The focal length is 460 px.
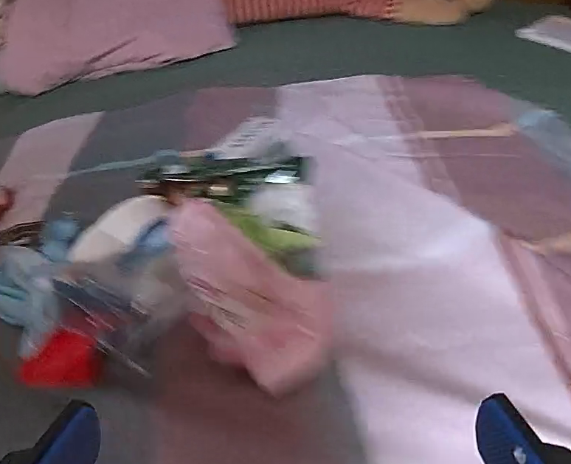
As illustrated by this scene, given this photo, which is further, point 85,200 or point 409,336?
point 85,200

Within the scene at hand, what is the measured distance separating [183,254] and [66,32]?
774mm

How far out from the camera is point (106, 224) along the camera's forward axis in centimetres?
32.8

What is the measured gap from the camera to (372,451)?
225mm

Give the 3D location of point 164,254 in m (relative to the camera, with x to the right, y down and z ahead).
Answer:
(-0.081, 0.015, 0.297)

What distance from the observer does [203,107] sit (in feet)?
1.99

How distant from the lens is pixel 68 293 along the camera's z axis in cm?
26.4

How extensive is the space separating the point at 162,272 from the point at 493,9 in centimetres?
126.5

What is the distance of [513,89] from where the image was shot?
619 millimetres

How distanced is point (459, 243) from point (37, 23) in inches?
36.16

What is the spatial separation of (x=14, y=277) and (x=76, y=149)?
288 mm

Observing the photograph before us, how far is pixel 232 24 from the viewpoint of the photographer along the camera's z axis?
97.9 centimetres

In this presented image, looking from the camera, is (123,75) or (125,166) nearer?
(125,166)

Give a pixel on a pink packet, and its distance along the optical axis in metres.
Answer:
[252,303], 0.267 metres

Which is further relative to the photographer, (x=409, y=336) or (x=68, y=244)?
(x=68, y=244)

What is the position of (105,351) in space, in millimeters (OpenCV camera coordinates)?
(-124, 80, 287)

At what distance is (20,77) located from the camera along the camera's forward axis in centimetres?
78.8

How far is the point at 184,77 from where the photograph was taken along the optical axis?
73.8 cm
